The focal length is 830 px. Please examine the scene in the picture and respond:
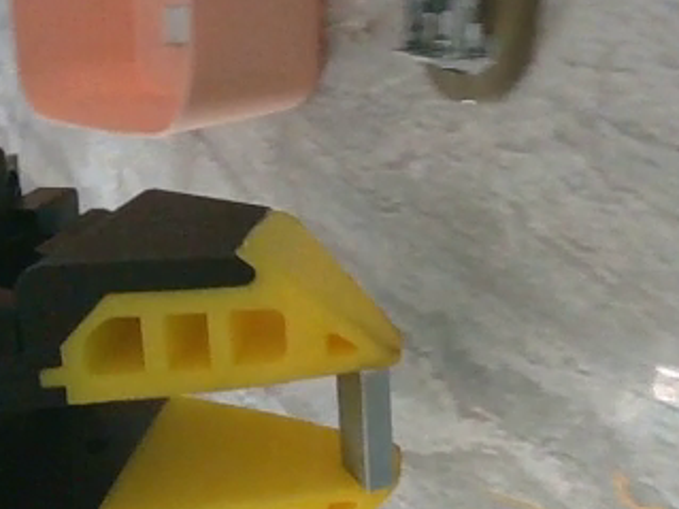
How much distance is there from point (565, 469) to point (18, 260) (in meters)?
0.123

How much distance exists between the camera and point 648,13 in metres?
0.149

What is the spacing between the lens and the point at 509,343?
188 mm

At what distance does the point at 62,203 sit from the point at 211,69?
0.047 m

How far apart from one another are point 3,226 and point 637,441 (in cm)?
13.5

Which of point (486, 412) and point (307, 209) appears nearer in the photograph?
point (486, 412)

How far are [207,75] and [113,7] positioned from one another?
0.418ft

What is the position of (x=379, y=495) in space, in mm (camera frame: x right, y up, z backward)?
(8, -48, -164)

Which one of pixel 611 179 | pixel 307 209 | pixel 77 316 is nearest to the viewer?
pixel 77 316

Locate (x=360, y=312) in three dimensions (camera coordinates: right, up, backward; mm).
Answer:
(4, -11, -161)

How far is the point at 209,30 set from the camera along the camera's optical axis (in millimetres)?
198

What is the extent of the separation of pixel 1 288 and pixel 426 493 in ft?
0.409

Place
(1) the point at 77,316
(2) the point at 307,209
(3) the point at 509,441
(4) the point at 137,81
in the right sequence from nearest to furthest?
1. (1) the point at 77,316
2. (3) the point at 509,441
3. (2) the point at 307,209
4. (4) the point at 137,81

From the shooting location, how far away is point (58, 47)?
301mm

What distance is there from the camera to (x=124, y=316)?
0.147 m

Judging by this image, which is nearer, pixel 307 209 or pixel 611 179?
pixel 611 179

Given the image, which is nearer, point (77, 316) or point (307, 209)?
point (77, 316)

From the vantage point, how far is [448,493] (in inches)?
8.32

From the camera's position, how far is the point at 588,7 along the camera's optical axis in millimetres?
160

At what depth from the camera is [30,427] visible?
17.9 cm

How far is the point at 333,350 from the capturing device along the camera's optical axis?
156mm

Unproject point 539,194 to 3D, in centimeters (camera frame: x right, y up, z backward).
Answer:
(4.3, 1.3, -17.5)

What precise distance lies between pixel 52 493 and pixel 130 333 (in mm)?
41
